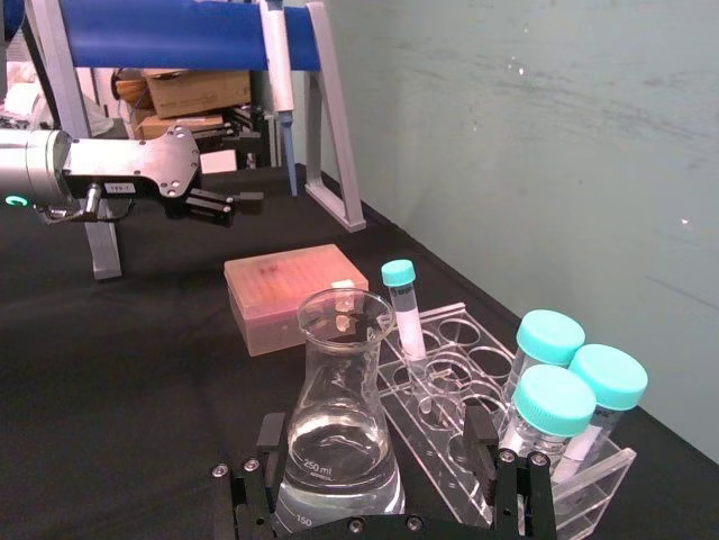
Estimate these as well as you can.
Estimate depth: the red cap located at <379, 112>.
There isn't a red cap in this view.

